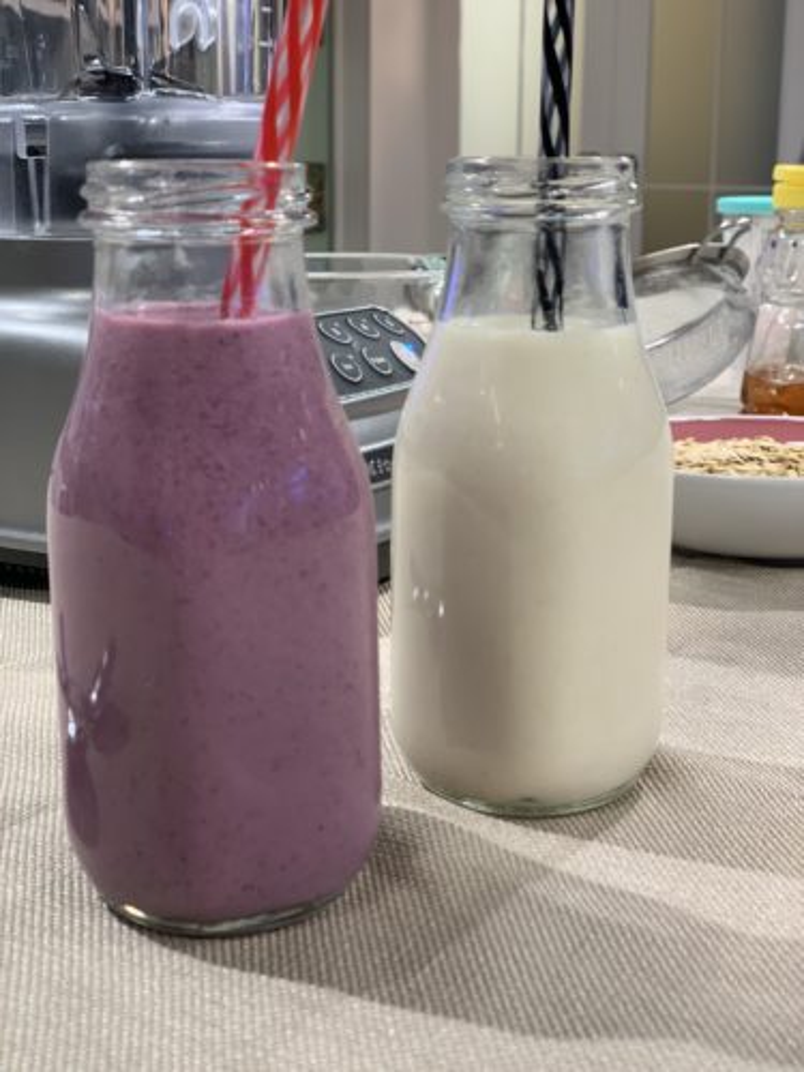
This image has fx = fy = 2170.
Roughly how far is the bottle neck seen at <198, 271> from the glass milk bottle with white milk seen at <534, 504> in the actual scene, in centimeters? Just about 9.1 centimeters.
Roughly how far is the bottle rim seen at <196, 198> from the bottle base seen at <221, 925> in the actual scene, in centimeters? Just about 13.7 centimeters.
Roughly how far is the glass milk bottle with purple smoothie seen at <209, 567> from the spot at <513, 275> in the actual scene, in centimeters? Just about 10.5 centimeters.
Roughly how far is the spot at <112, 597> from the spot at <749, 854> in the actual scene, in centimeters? Just about 14.9 centimeters.
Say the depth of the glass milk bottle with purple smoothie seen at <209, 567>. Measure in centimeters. The glass milk bottle with purple smoothie seen at <209, 567> sits about 39.4 centimeters away.
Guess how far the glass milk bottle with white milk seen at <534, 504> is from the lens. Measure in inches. Roughly 17.7 inches.
